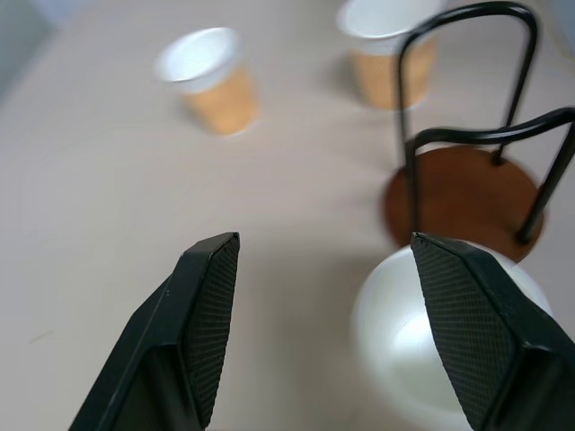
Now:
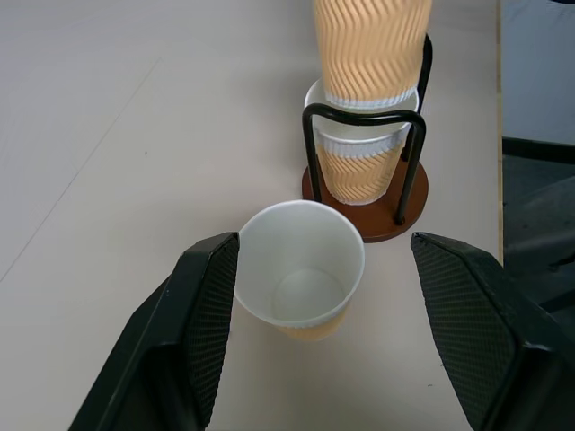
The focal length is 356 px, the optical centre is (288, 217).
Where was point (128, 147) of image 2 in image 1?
[167, 218]
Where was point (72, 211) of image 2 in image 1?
[124, 304]
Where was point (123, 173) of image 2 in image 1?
[170, 248]
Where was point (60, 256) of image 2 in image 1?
hidden
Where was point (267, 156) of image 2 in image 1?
[326, 194]
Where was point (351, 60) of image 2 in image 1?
moved
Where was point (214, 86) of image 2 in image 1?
[242, 131]
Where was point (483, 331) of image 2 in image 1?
on the gripper
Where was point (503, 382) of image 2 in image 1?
on the gripper
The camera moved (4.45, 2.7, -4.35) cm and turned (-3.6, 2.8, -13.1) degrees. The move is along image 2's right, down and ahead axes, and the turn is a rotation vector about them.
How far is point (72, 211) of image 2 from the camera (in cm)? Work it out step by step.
Match in image 1: (124, 304)
Lens distortion: small
Without the rotation = (124, 304) rotated by (3.6, -2.8, 13.1) degrees = (91, 241)
Disparity in y = 241 - 211 = 30 px
Pixels from centre = 241 - 217 = 24 px
Depth = (focal length × move down - pixels from centre × move ahead) / disparity = (356 × 2.7 - 24 × (-4.35)) / 30 = (961.2 - (-104.4)) / 30 = 1065.6 / 30 = 35.5 cm
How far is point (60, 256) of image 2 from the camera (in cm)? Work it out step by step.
Match in image 1: hidden, so can't triangulate
Depth ≈ 32.6 cm
